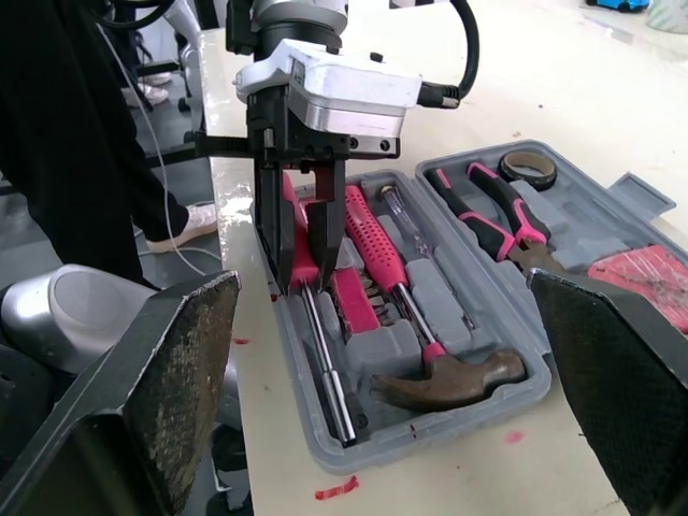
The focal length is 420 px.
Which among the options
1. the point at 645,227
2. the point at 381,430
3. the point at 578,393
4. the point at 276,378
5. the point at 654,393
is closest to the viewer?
the point at 654,393

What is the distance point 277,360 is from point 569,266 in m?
0.182

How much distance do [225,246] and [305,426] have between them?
0.521ft

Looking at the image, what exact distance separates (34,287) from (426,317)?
1.042ft

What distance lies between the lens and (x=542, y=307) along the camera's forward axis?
95 mm

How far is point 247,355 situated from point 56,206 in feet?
2.676

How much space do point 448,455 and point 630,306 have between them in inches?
5.51

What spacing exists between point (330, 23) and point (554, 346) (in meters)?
0.188

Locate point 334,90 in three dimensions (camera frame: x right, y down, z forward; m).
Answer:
(-0.003, -0.060, 0.150)

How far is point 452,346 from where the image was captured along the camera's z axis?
21.4 centimetres

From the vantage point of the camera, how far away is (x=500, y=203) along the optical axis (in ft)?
0.973

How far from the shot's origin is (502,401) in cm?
18.8

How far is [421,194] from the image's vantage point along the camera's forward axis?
11.87 inches

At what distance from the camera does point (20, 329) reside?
0.327 meters

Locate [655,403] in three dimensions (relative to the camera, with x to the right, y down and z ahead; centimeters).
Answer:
(4.7, 2.2, 6.2)

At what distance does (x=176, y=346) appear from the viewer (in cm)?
6.7

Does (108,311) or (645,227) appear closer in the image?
(645,227)

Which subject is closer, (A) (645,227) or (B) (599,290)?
(B) (599,290)

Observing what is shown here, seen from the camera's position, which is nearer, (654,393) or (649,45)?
(654,393)

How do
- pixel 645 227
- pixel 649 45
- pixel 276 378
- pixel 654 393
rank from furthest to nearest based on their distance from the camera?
pixel 649 45 > pixel 645 227 > pixel 276 378 > pixel 654 393

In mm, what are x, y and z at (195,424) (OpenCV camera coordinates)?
(-26, 29, 73)

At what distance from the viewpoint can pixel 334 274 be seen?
248 millimetres

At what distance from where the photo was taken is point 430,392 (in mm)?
193
